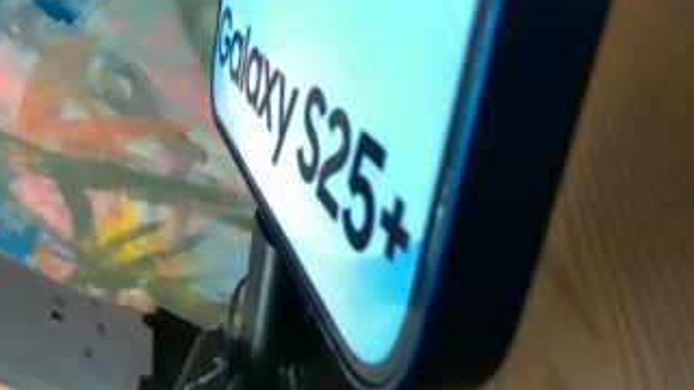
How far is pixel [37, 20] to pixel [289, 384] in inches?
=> From pixel [37, 20] to pixel [289, 384] it is 37.5 inches.
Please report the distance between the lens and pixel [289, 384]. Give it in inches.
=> From the viewpoint of this photo, pixel [289, 384] is 3.0 inches away.
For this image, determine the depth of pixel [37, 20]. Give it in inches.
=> The z-distance from the camera to pixel [37, 20] is 35.3 inches.
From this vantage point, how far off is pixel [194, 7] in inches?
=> In this image, the depth of pixel [194, 7] is roughly 35.4 inches.
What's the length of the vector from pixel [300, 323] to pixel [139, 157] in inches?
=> In the real scene, pixel [300, 323] and pixel [139, 157] are separated by 43.0 inches, point to point.
